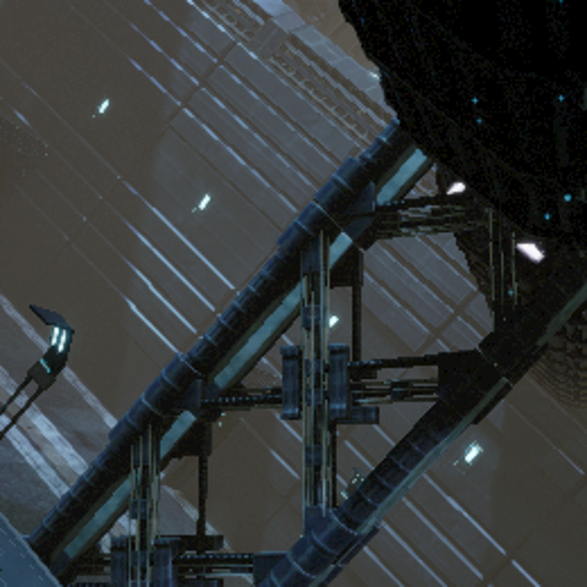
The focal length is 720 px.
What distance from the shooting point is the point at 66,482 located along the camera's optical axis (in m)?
19.0

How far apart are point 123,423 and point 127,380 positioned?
55.3 feet

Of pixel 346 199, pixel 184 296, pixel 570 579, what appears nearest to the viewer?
pixel 346 199

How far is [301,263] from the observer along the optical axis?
841 centimetres

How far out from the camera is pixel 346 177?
837 centimetres

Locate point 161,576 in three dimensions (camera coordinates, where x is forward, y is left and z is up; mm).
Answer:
(8126, 1488, -3256)

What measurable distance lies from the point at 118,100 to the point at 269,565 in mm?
23001

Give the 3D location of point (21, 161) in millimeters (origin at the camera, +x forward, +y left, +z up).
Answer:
(27681, 9047, 4185)

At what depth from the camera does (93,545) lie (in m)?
9.71

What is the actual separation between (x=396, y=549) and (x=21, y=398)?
11425 millimetres

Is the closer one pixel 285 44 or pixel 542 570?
pixel 542 570

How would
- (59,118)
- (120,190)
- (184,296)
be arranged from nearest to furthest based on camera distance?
(184,296) < (120,190) < (59,118)

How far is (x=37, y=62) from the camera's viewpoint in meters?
29.7

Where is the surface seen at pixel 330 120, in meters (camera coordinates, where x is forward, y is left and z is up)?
(24.48, -1.37, 5.31)

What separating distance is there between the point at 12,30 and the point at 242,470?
18760 millimetres

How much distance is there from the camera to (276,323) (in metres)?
9.25

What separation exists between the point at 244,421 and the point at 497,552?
885 centimetres

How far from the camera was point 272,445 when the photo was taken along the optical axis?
22.6 metres

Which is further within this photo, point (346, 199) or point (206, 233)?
point (206, 233)

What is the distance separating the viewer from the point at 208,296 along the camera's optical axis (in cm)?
2452

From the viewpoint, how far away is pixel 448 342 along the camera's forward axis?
69.3 ft

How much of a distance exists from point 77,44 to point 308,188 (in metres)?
10.9

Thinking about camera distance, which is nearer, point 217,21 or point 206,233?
point 206,233
